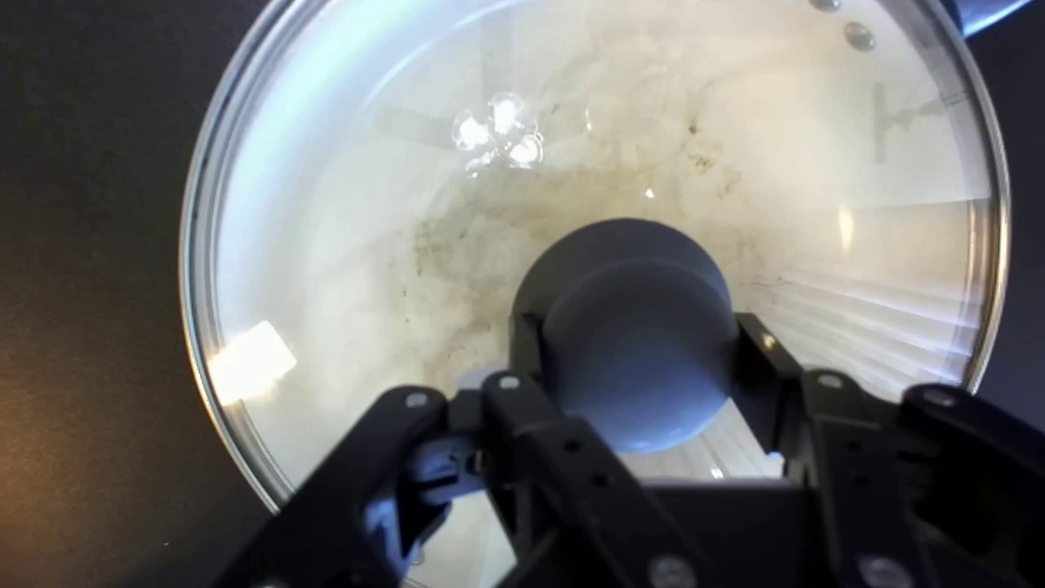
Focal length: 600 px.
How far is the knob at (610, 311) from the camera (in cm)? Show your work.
Real size ≈ 6.5 cm
Opposite edges: (542, 255), (723, 403)
Size in the image = √((723 - 542)² + (403 - 255)²) = 234 px
Distance from the camera = focal length · real size / size in the image = 600 · 6.5 / 234 = 16.7 cm
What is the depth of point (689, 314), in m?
0.155
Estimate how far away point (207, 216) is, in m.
0.195
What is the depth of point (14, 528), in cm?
28.7
